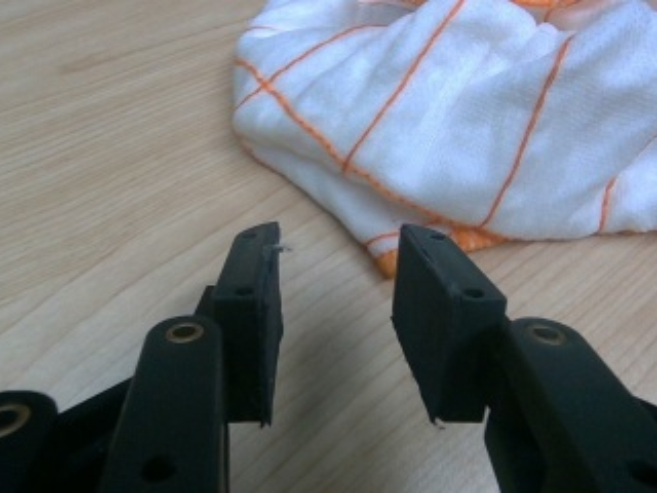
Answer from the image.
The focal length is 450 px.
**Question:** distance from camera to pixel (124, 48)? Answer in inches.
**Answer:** Close to 7 inches.

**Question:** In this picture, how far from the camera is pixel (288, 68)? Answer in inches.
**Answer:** It's roughly 6 inches from the lens.

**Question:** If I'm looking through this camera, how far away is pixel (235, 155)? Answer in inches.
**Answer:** Close to 6 inches.

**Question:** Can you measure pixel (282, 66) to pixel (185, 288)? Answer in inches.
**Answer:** approx 3 inches

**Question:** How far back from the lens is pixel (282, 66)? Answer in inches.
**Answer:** Pixel (282, 66) sits about 6 inches away.

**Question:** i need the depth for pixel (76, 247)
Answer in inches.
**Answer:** I'd say 5 inches.

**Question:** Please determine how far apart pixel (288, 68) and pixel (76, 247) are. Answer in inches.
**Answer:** That's roughly 3 inches.

